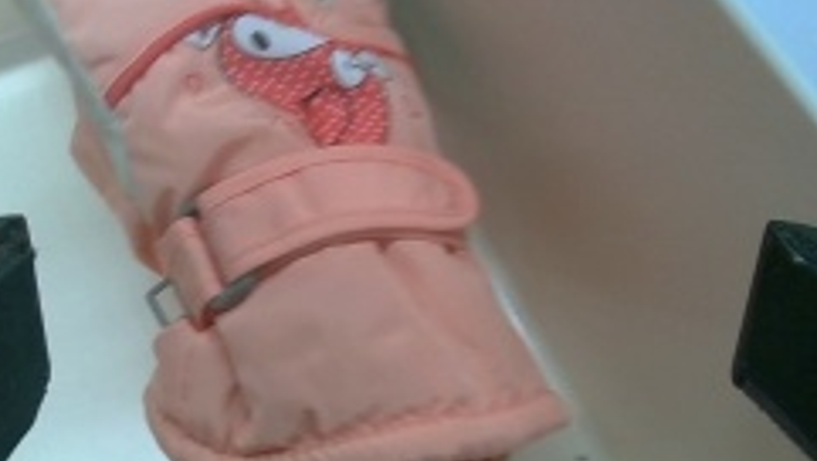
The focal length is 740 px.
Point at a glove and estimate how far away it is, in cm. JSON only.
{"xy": [350, 394], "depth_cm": 14.1}
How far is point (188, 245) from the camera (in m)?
0.16
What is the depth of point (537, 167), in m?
0.21
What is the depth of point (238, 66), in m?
0.17
